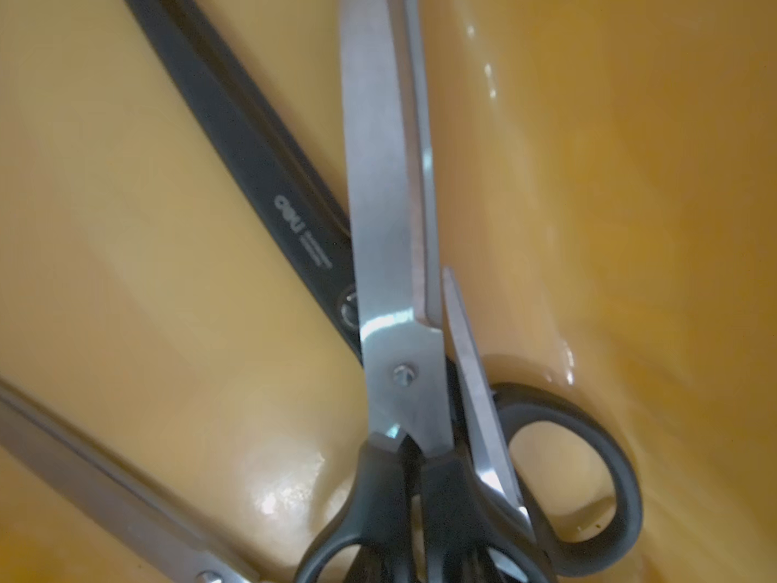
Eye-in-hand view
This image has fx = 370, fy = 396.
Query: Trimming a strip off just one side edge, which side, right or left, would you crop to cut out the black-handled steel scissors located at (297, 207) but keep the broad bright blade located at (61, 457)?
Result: Right
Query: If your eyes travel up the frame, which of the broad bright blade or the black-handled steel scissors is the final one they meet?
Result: The black-handled steel scissors
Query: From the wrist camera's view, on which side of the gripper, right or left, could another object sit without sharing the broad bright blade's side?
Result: Right
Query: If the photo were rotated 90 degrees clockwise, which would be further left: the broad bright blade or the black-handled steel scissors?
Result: The broad bright blade
